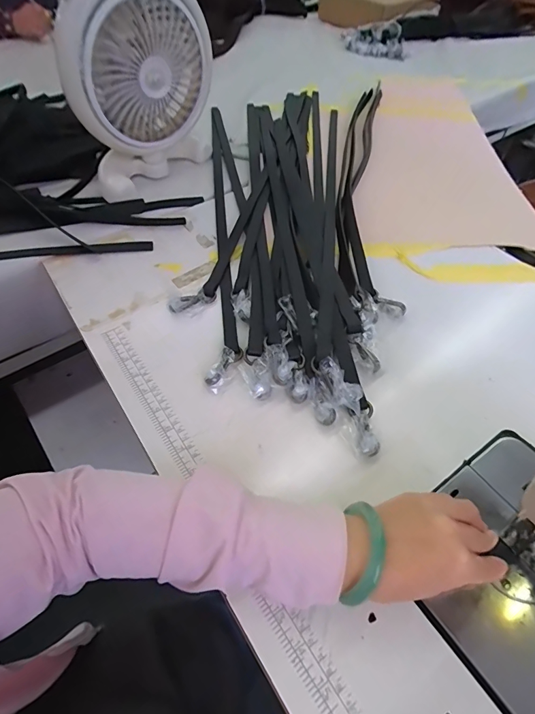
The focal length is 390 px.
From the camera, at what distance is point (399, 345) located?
17.05 inches

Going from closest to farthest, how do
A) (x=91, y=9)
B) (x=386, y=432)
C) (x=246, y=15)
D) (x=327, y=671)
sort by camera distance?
(x=327, y=671) → (x=386, y=432) → (x=91, y=9) → (x=246, y=15)

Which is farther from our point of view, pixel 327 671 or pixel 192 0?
pixel 192 0

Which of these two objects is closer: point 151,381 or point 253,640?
point 253,640

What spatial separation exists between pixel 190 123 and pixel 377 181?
0.322m

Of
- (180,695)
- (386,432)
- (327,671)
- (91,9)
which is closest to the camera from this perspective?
(327,671)

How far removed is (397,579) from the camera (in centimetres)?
25.4

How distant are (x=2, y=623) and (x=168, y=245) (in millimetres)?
439

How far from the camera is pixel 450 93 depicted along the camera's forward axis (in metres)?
0.918

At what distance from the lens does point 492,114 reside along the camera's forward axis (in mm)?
988

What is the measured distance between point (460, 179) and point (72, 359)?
773 mm

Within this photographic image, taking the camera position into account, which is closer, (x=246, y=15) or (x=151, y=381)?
(x=151, y=381)

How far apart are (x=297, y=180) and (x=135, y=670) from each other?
2.391 ft

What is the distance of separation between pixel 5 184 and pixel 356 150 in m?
0.569

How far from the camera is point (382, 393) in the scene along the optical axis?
0.398m

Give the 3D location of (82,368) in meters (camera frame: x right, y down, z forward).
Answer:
(-0.353, 0.021, 0.748)

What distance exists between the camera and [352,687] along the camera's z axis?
26.1cm

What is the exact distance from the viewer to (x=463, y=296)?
0.497 metres

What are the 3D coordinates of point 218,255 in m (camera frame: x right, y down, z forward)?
(-0.065, -0.137, 0.526)

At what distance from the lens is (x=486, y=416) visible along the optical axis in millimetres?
384

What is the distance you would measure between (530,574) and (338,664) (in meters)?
0.163

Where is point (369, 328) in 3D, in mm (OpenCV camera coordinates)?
(113, -32, 430)

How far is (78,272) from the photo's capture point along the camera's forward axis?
0.512 m
